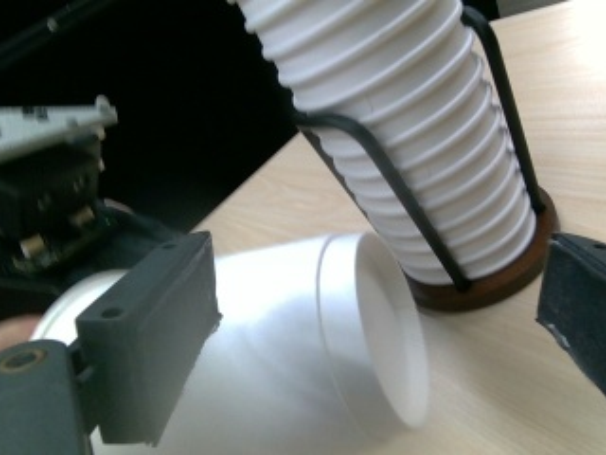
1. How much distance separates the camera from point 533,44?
0.403 metres.
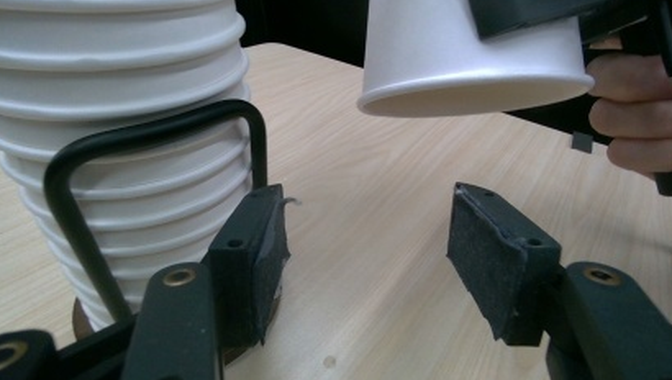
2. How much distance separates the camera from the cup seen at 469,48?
0.109 metres.
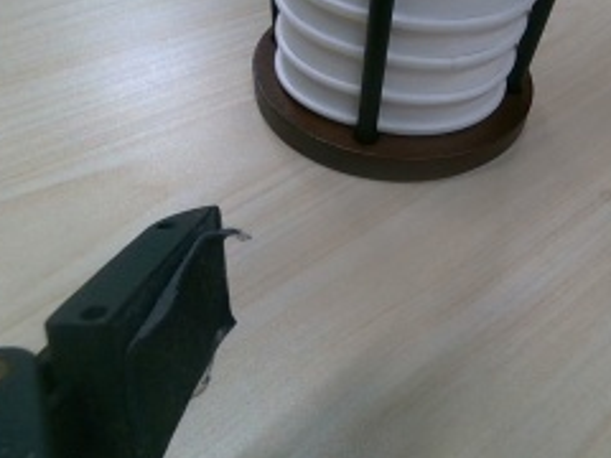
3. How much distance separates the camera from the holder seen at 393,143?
0.176 metres.
